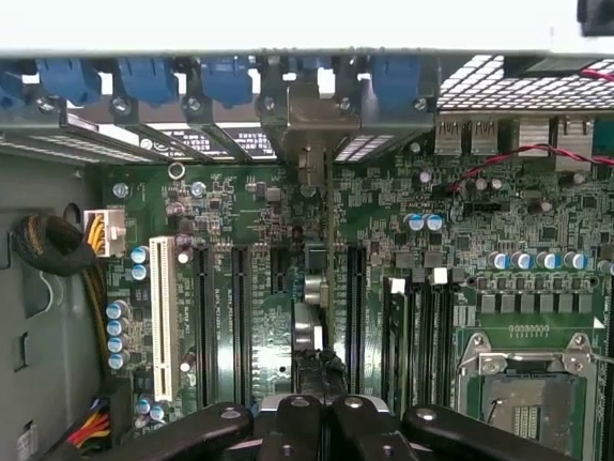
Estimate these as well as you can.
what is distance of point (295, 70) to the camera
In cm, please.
About 11.1 cm.

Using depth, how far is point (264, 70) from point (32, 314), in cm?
Just about 14.6 cm.

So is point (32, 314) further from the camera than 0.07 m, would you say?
Yep

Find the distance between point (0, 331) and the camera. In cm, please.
The depth is 15.6 cm.

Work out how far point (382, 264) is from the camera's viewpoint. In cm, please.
Point (382, 264) sits about 22.7 cm away.

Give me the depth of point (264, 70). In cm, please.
11.2 cm.

